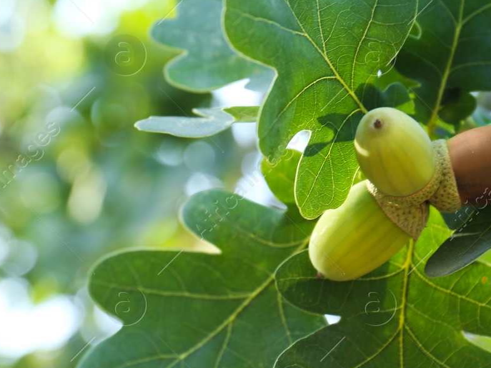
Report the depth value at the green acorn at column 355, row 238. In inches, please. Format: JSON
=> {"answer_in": 7.9}
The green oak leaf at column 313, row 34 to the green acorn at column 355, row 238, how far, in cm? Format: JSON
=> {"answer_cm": 4.3}
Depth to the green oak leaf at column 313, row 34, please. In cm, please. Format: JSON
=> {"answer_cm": 19.4}
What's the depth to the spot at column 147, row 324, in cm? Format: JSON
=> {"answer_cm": 24.5}
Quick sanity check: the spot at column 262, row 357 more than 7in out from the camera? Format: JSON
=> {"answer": true}
